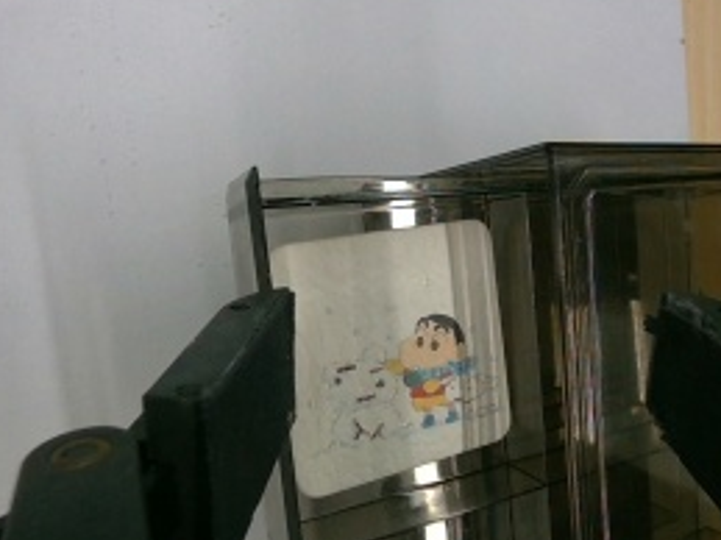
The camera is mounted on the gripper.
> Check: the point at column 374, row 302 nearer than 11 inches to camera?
yes
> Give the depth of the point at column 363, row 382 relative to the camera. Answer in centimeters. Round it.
14 centimeters
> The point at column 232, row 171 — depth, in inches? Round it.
8 inches
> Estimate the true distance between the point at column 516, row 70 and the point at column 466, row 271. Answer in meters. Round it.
0.13 meters
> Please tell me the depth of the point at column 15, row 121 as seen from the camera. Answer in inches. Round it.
7 inches
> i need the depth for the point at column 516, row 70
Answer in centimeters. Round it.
24 centimeters
